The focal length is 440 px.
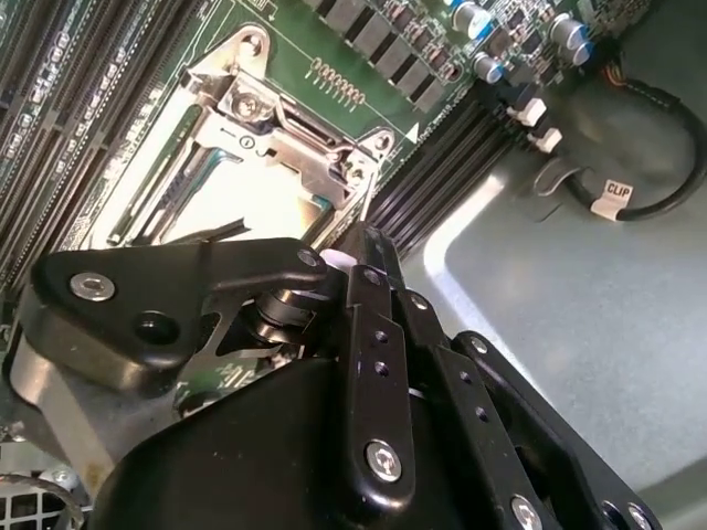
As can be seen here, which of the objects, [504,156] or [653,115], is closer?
[653,115]

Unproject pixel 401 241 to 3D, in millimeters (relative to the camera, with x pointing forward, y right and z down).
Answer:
(198, 22, -10)

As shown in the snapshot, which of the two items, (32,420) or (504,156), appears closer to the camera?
(32,420)

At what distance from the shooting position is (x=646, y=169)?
15.4 cm

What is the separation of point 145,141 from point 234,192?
0.03m

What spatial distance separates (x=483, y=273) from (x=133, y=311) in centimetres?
15.2

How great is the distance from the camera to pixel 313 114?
132 millimetres

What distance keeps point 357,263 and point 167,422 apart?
0.240 ft

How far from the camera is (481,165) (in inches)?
7.03

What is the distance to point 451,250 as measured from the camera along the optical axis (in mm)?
203

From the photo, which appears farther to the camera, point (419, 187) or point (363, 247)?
point (419, 187)

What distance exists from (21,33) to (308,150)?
0.07m

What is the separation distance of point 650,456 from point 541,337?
0.05 metres

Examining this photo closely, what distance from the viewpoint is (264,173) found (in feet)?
0.43

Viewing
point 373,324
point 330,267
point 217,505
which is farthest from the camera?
point 330,267

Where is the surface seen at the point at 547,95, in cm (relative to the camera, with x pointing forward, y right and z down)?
(17.1, 7.7, -6.7)

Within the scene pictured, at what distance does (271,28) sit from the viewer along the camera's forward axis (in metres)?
0.11

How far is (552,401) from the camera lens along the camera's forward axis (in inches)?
6.32

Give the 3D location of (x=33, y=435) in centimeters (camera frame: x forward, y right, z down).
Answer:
(7.2, -5.3, 2.9)

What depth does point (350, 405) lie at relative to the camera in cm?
6.9

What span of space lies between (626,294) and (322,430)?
13.2 cm

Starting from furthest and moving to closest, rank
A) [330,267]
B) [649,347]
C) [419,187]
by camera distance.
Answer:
[419,187] > [649,347] > [330,267]

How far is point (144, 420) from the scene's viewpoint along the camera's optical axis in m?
0.07
